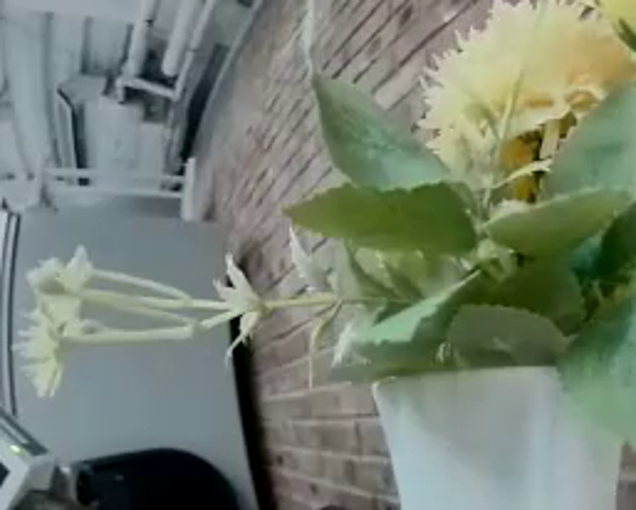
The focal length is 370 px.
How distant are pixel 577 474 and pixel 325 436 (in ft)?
2.086

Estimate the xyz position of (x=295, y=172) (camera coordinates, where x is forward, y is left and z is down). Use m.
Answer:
(0.823, 0.048, -0.167)

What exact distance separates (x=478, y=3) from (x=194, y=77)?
6.403 ft

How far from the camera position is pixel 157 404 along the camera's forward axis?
2.736ft

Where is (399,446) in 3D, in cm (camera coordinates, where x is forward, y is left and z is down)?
(8.4, -1.7, 4.7)

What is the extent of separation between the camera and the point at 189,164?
65.50 inches

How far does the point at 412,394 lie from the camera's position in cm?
8.0

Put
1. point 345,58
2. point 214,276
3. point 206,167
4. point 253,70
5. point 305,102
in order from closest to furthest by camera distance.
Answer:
point 345,58 < point 305,102 < point 214,276 < point 253,70 < point 206,167

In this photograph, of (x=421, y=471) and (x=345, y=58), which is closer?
(x=421, y=471)

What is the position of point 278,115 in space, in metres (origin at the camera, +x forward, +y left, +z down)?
(0.987, 0.107, -0.337)

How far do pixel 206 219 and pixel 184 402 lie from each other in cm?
100.3

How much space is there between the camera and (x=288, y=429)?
791 millimetres

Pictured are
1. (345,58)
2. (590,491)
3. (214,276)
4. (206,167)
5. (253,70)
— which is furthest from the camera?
(206,167)

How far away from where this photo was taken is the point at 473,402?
0.068 metres

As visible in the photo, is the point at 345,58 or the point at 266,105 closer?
the point at 345,58

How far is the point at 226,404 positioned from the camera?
0.895 metres

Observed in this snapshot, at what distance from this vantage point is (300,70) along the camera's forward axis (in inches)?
35.39

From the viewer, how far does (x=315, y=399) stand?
66.8 cm

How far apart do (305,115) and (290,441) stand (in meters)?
0.674

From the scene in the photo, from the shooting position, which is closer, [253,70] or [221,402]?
[221,402]

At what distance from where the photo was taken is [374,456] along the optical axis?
19.30 inches

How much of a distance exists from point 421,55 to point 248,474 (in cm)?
89.8

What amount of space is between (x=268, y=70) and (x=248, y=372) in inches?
33.09
